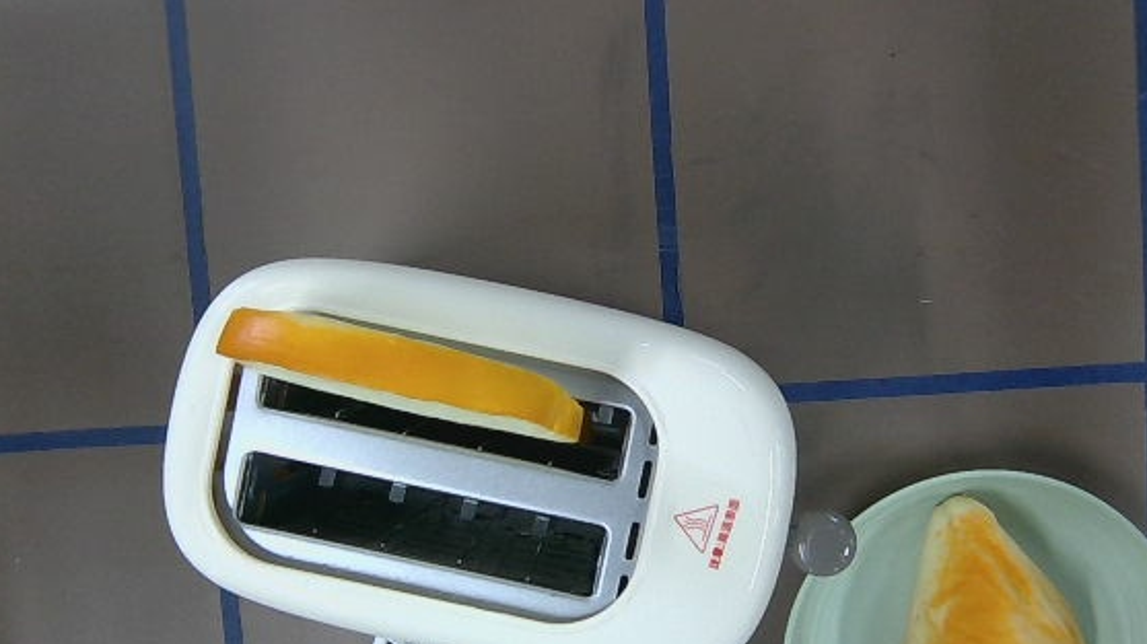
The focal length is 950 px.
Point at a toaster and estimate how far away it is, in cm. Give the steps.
Pixel: (614, 554)
Edge pixels: (174, 404), (784, 534)
Apparent span = sqrt((784 - 174)^2 + (534 - 404)^2) = 624 px
Real span ≈ 22.0 cm
Distance = focal length * real span / apparent span = 950 * 22.0 / 624 = 33.5 cm
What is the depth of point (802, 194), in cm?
48.1
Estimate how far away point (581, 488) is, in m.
0.334
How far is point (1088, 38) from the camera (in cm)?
46.9
